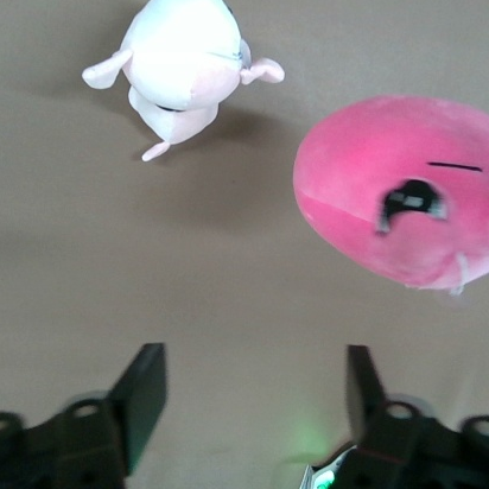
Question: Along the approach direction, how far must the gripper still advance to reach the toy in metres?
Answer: 0.171 m.

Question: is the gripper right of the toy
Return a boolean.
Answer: False

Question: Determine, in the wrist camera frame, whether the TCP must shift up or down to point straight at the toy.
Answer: Up.

